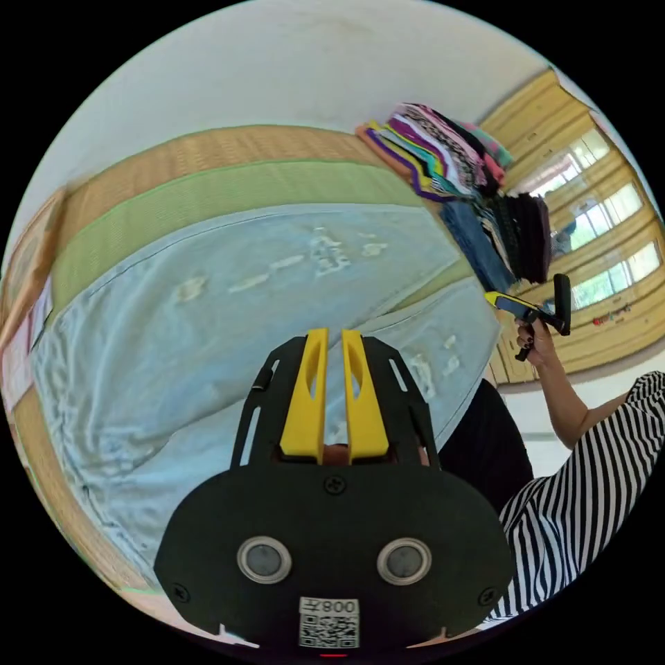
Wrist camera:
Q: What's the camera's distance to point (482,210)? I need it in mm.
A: 735 mm
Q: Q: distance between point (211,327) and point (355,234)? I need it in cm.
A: 32.7 cm
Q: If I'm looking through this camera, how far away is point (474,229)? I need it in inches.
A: 23.6 in
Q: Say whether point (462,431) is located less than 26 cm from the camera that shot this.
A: no
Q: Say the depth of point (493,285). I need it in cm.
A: 55.4 cm
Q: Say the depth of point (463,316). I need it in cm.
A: 45.4 cm
